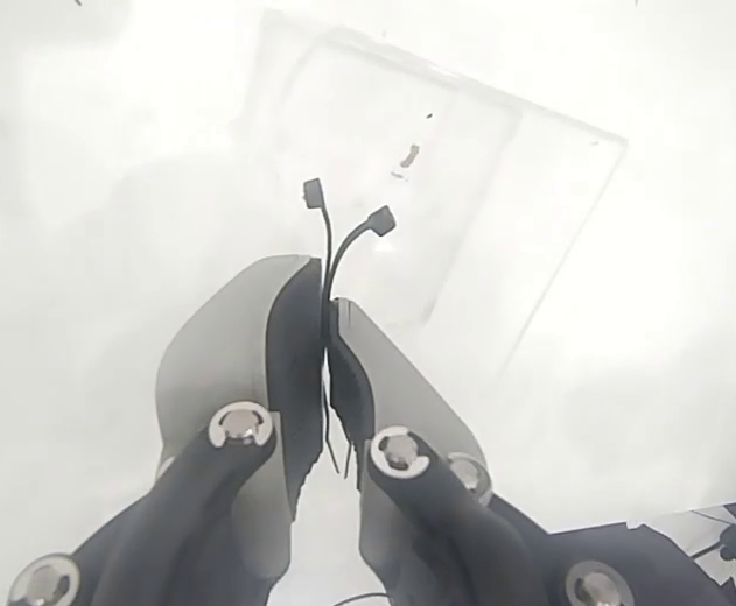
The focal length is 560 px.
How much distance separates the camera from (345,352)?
0.119 m

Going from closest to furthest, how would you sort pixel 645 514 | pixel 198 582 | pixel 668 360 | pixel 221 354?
pixel 198 582
pixel 221 354
pixel 668 360
pixel 645 514

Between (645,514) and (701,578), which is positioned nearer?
(645,514)

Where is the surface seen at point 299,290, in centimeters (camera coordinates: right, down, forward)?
(-1.5, -0.3, 12.2)

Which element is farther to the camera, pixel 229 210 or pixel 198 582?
pixel 229 210

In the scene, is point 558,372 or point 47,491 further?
point 558,372

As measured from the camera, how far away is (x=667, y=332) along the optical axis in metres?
0.290

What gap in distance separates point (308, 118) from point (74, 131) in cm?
6.3

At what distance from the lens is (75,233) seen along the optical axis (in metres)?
0.148

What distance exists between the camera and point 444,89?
17.3cm

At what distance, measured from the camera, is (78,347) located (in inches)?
6.49

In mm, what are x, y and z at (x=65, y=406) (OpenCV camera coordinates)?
(-98, 34, 173)

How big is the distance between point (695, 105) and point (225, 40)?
7.02 inches

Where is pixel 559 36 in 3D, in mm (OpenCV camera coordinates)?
(60, -84, 180)

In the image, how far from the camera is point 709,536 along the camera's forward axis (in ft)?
8.672

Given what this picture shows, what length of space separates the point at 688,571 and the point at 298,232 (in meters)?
0.884

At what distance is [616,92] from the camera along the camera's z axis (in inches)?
7.87

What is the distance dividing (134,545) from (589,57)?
0.634 feet

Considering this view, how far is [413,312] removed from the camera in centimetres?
21.4

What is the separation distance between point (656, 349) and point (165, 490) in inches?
10.93

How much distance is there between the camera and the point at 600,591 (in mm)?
75

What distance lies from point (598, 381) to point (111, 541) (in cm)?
26.2

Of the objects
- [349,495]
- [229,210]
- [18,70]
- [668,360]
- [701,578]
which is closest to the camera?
[18,70]
